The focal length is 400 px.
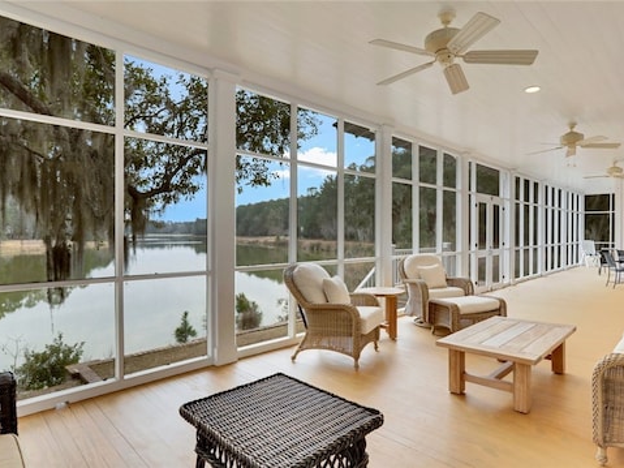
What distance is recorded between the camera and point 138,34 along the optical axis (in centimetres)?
334

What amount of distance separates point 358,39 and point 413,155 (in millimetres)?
3278

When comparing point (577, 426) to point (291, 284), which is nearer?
point (577, 426)

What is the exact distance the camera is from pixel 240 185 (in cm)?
417

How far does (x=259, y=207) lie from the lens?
4336 mm

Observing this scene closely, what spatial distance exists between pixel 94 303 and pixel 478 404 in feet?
9.96

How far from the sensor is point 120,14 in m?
3.09

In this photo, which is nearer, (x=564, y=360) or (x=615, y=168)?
(x=564, y=360)

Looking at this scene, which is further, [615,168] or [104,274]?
[615,168]

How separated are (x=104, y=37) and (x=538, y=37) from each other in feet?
11.2

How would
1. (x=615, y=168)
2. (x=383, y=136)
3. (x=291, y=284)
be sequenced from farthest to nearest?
1. (x=615, y=168)
2. (x=383, y=136)
3. (x=291, y=284)

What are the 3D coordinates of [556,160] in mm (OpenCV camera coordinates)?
(5209, -1548, 7928)

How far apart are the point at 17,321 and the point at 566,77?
16.8 ft

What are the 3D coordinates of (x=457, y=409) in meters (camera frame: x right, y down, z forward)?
(1.04, 1.25, 2.72)

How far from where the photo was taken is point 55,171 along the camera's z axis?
316 centimetres

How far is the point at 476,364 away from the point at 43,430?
3.42 m

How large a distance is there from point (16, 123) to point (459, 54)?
3173 millimetres

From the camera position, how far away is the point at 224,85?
3880 mm

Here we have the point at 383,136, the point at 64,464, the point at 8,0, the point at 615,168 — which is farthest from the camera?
the point at 615,168

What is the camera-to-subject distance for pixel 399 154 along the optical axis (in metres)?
6.04

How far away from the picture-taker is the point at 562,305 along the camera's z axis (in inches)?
252

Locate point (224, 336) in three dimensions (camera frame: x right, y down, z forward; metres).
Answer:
(-0.81, 0.98, 3.88)

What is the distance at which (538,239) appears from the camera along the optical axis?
1003 centimetres
